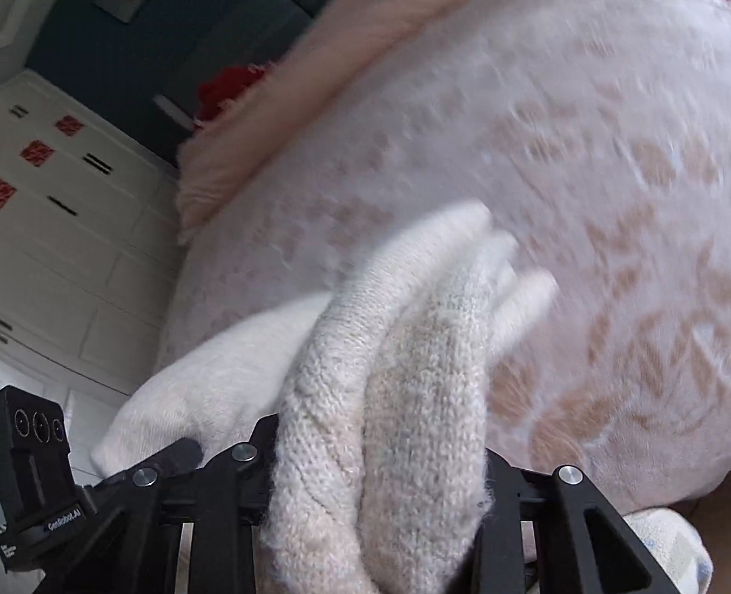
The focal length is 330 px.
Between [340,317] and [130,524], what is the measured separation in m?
0.09

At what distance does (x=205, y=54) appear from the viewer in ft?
4.27

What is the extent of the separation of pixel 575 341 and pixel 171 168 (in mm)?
2331

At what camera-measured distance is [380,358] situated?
0.10 meters

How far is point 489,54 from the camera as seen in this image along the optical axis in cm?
44.9

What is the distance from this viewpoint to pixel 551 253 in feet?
0.80

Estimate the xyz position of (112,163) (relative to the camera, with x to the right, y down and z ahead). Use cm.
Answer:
(-147.2, -80.1, 143.4)

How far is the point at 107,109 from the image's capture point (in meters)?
1.35

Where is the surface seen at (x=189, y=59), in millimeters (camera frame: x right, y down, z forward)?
(-943, -1316, 1300)

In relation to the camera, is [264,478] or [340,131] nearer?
[264,478]

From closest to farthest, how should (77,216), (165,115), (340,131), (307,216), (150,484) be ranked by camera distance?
(150,484), (307,216), (340,131), (77,216), (165,115)

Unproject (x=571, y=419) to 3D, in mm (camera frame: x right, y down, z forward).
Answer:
(135, 78, 177)

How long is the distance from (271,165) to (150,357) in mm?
1089

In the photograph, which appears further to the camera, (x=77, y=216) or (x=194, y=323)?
(x=77, y=216)

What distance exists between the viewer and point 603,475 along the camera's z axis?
0.14 metres

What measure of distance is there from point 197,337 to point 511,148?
0.66m

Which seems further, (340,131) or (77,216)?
(77,216)

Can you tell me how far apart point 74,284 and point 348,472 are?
1679 millimetres

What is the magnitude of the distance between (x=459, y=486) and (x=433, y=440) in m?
0.01

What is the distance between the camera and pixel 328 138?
693 mm

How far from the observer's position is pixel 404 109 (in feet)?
1.73

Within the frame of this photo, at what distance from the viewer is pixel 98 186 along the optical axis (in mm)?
1329

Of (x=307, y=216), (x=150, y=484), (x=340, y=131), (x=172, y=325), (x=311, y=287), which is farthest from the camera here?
(x=172, y=325)
